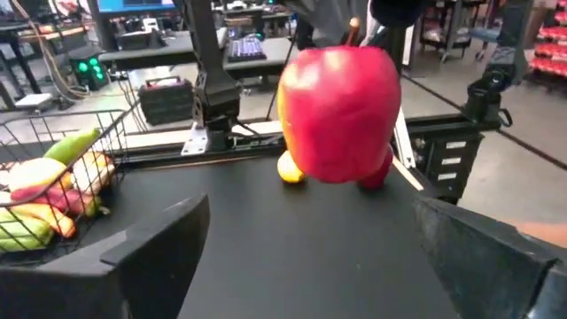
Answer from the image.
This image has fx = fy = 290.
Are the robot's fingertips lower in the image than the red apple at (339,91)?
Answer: Yes.
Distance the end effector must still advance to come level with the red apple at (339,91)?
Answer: 57mm forward.
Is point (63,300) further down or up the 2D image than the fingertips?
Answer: Point (63,300) is further down in the 2D image.
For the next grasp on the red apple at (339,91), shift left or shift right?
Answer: That's right.
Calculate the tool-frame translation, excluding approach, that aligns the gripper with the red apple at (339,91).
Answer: It's 18mm right and 39mm up in the gripper's frame.
